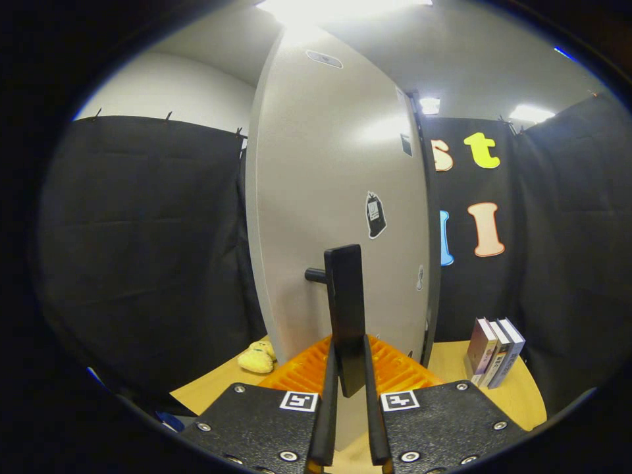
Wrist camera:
<question>Could you figure out which of pixel [463, 215] and pixel [245, 121] is farther away?</question>
<answer>Pixel [245, 121].</answer>
<question>Could you figure out which of pixel [510, 303] and pixel [439, 135] is farther away?</question>
<answer>Pixel [439, 135].</answer>
<question>Give me the range from the camera to pixel [208, 314].</question>
<answer>0.942 metres.</answer>
<question>Estimate the distance that separates pixel [245, 121] and pixel [186, 178].</question>
<answer>0.993 metres.</answer>
